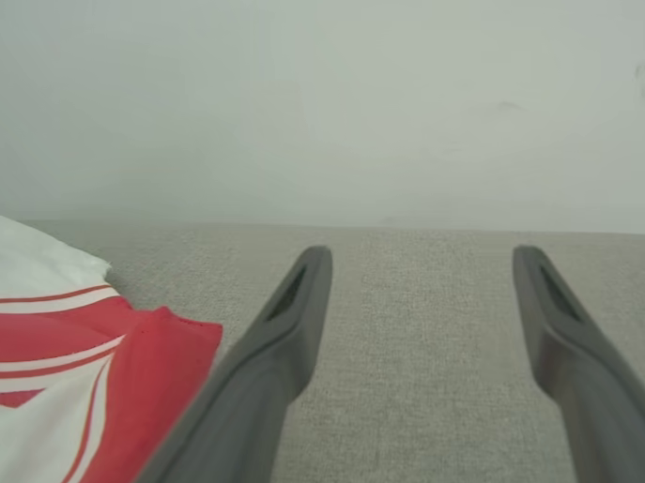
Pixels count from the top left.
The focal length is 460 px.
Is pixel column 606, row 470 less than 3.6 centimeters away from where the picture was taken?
No
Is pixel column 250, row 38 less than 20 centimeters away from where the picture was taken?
No
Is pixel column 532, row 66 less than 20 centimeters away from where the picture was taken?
No
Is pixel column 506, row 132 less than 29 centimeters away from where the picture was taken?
No
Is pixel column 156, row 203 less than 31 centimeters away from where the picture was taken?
No
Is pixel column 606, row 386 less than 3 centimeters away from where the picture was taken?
No
